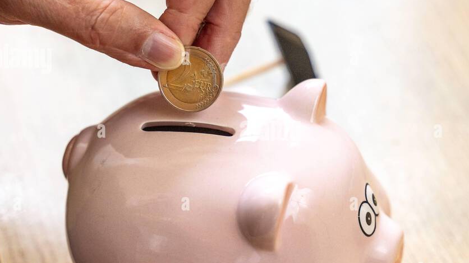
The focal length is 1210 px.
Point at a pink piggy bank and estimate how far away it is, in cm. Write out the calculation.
Position in the image: (229, 219)
Opposite edges: (68, 190), (401, 251)
Apparent size = √((401 - 68)² + (251 - 190)²) = 339 px
True size ≈ 13.6 cm
Distance from the camera = focal length · true size / apparent size = 1210 · 13.6 / 339 = 48.5 cm
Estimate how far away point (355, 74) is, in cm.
68.1
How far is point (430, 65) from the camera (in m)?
0.68
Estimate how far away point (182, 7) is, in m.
0.50
